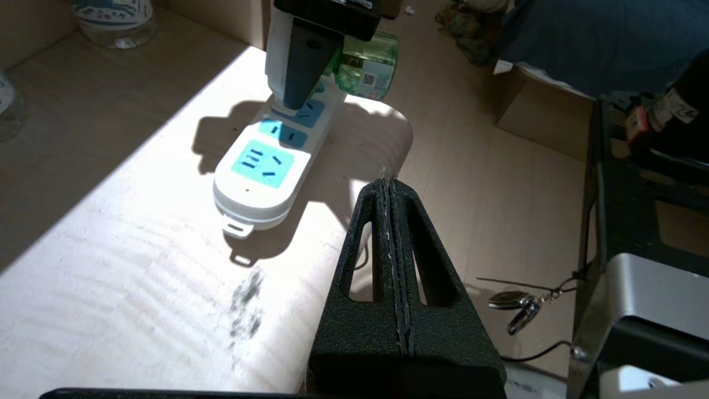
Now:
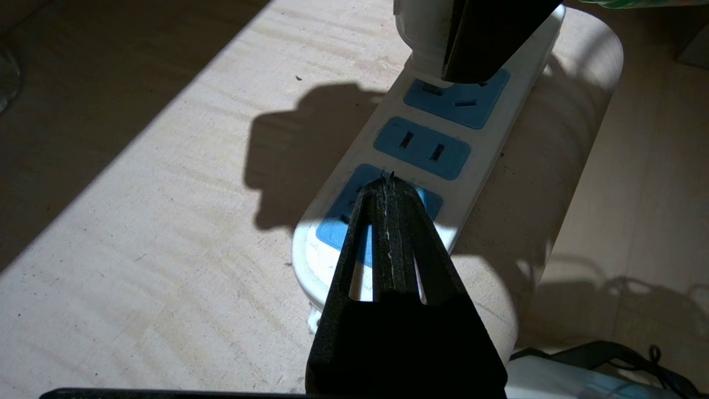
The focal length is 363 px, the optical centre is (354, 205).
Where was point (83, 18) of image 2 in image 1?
[68, 71]
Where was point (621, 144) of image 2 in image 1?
[463, 183]
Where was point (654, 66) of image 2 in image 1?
[483, 128]
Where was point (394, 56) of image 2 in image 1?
hidden
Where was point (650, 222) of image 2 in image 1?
[482, 241]
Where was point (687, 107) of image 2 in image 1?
[503, 159]
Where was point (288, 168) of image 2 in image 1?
hidden
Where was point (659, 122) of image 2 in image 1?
[487, 168]
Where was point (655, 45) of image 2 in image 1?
[483, 113]
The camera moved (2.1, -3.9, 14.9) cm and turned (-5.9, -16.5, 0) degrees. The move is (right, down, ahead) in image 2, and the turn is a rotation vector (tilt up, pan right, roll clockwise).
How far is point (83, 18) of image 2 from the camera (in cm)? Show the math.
Match in image 1: (68, 71)
Lens distortion: small
Corrected for the turn = (68, 71) rotated by (5.9, 16.5, 0) degrees = (202, 52)
Disparity in x = 202 - 83 = 119 px
Pixels from centre = 202 - 354 = -152 px
Depth = (focal length * move right - pixels from centre * move ahead) / disparity = (363 * 2.1 - (-152) * 14.9) / 119 = (762.3 - (-2264.8)) / 119 = 3027.1 / 119 = 25.4 cm
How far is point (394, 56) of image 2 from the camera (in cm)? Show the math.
Match in image 1: hidden, so can't triangulate
Depth: about 22.1 cm
